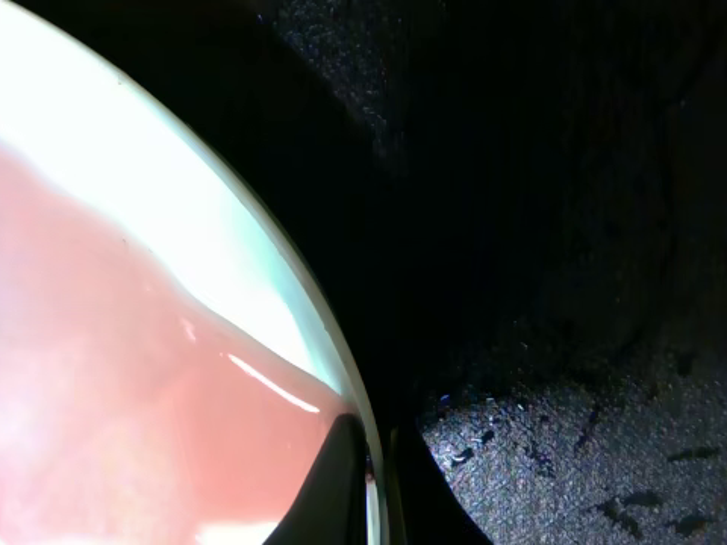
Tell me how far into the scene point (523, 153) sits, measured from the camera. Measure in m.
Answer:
0.082 m
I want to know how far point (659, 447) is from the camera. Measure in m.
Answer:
0.095 m
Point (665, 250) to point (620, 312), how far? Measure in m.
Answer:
0.013 m
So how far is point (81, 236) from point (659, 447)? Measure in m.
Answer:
0.123 m
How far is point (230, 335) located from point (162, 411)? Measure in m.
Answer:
0.027 m
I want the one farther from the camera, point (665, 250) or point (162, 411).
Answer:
Point (162, 411)
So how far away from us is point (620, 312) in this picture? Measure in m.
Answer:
0.088 m
